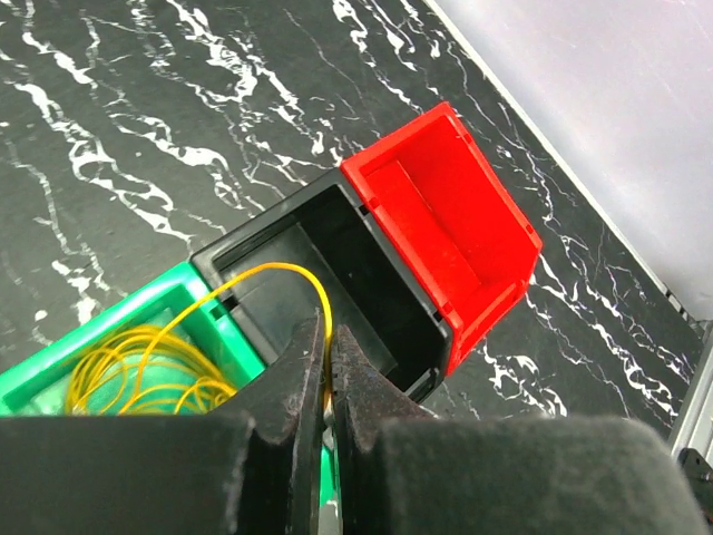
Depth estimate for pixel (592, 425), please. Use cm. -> 3.4 centimeters
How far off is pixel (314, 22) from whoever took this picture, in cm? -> 44.8 centimeters
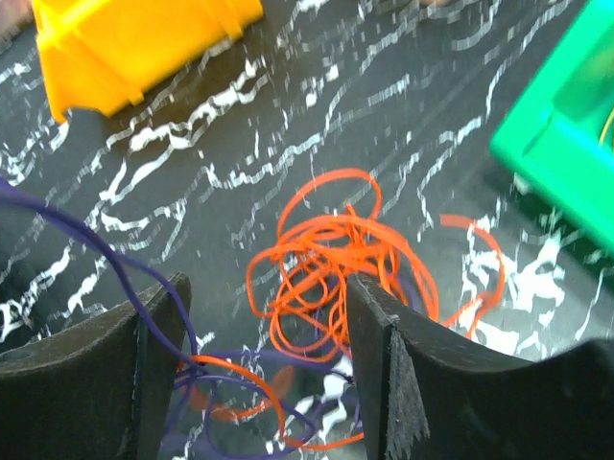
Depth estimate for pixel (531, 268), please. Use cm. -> 19.8 centimeters
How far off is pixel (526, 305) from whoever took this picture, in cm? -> 19.4 centimeters
